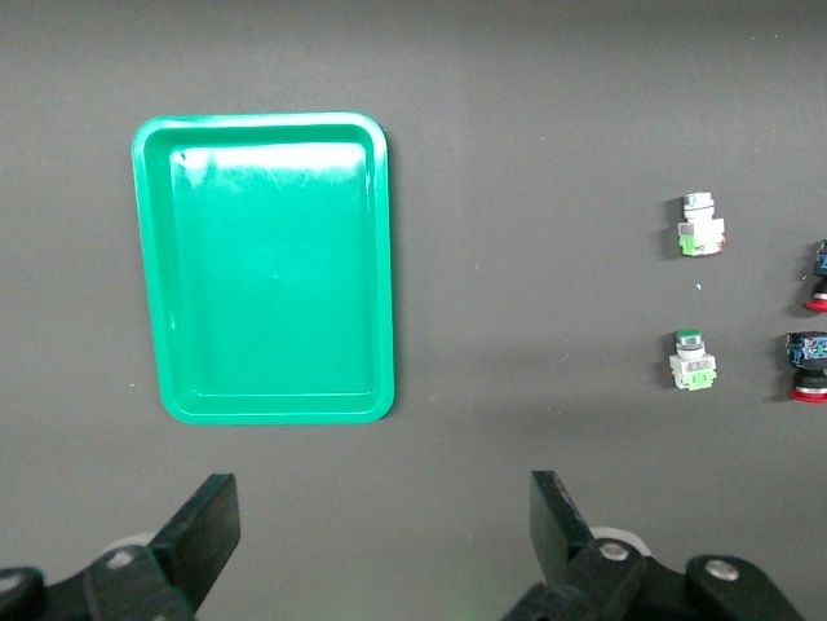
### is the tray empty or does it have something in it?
it's empty

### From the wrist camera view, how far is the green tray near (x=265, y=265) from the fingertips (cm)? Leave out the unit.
44.1

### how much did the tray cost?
can't tell from the photo

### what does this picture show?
a green tray on a grey surface with a few small push-button-like parts to the right and two black gripper fingers at the bottom.

